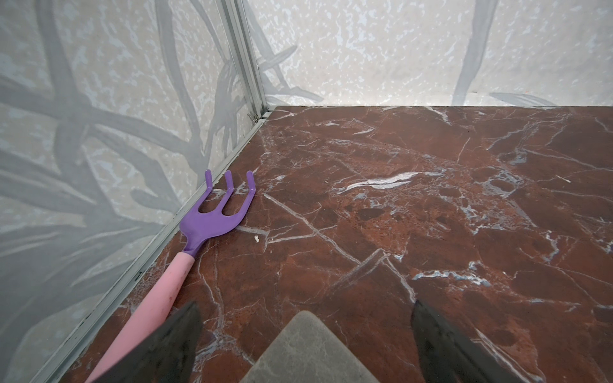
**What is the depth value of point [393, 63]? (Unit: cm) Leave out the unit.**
37.2

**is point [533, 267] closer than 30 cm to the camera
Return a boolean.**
True

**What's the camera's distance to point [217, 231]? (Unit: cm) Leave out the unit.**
22.9

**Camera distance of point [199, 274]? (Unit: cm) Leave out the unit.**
20.6

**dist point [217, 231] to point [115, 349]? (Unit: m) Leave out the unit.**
0.108

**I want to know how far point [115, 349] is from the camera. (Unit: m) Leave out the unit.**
0.146

